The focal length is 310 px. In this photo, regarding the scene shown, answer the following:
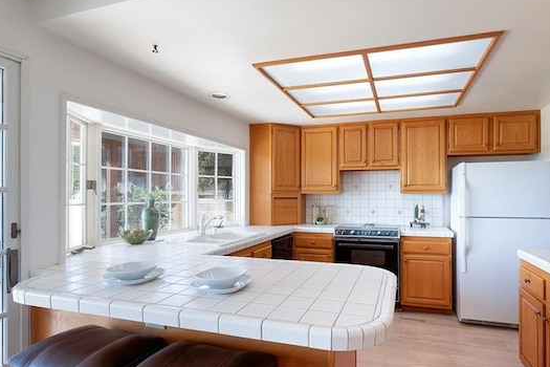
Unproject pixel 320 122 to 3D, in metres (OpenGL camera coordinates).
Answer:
(0.56, 0.75, -3.84)

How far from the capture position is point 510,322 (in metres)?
2.82

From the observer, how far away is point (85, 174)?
2375mm

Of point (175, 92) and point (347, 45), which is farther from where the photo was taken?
point (175, 92)

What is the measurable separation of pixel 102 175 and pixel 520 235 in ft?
12.0

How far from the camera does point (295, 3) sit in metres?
1.46

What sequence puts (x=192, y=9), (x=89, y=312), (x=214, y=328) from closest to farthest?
(x=214, y=328) < (x=89, y=312) < (x=192, y=9)

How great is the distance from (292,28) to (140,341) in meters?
1.61

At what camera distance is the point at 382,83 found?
2440mm

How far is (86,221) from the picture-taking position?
7.78 feet

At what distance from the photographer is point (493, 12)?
1.46 metres

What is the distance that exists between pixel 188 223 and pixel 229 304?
2408 mm

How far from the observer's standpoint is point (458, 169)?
10.3 ft

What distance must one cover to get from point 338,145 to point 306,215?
108 cm

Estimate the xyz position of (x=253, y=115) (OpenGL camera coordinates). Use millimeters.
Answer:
(-241, 758, -3574)

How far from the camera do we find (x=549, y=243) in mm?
2711

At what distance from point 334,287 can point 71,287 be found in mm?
1112

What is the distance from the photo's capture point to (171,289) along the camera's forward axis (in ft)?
4.34

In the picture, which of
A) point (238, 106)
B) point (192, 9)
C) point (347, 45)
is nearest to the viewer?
point (192, 9)

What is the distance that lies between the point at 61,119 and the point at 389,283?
195 cm

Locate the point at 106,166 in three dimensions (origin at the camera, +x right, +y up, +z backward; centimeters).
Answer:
(-132, 13, -253)

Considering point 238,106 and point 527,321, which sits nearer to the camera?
point 527,321

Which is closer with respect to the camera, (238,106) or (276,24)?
(276,24)
